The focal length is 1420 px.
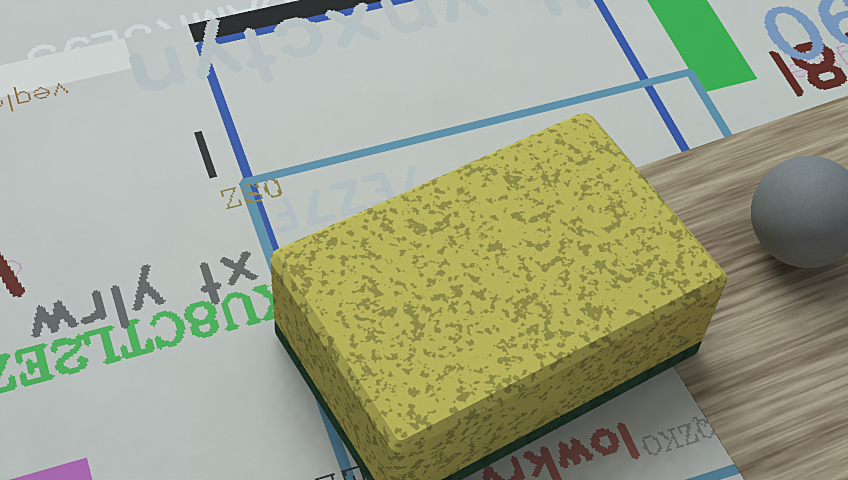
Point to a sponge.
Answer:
(492,304)

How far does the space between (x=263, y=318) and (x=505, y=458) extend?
76 mm

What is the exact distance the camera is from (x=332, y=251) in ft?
1.16

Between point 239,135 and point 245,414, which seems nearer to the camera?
point 245,414

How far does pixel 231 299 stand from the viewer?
0.39 m

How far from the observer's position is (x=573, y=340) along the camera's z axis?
1.123 feet

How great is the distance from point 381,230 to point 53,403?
97 mm

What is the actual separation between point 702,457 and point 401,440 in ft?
0.29

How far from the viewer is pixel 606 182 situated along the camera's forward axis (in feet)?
1.22

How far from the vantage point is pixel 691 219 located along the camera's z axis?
1.350ft

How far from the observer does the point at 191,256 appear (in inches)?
15.56

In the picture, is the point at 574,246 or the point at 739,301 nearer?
the point at 574,246

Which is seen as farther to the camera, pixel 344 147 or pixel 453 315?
pixel 344 147

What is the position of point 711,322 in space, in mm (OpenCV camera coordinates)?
(79, 23, 391)

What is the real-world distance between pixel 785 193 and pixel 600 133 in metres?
0.05

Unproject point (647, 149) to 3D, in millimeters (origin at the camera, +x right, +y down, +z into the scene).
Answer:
(67, -27, 426)

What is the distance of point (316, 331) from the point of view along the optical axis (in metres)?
0.34

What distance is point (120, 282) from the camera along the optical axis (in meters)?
0.39
